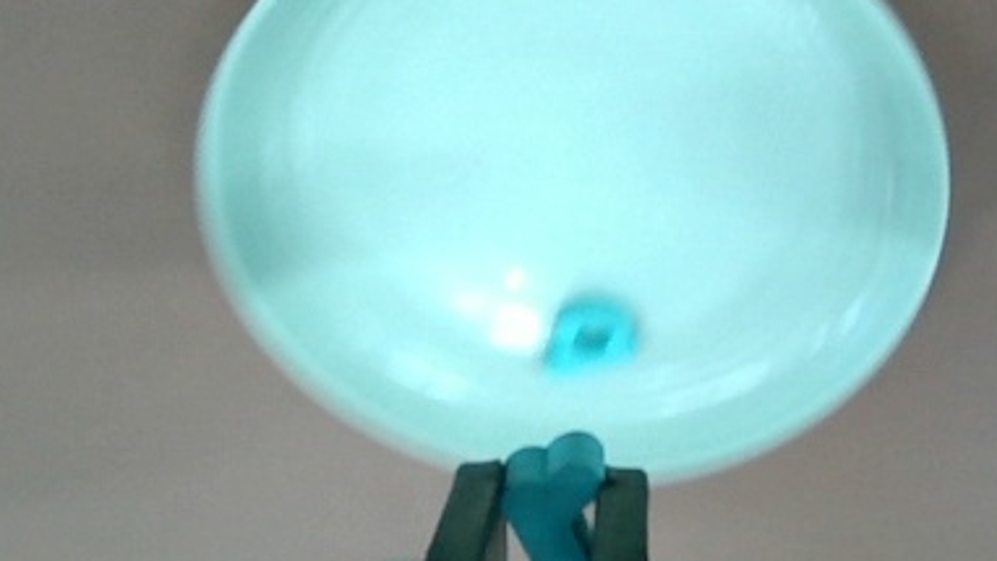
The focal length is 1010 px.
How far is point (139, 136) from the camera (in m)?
0.289
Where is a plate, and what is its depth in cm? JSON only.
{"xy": [572, 150], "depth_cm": 28.5}
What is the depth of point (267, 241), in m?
0.288
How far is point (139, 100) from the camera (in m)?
0.283
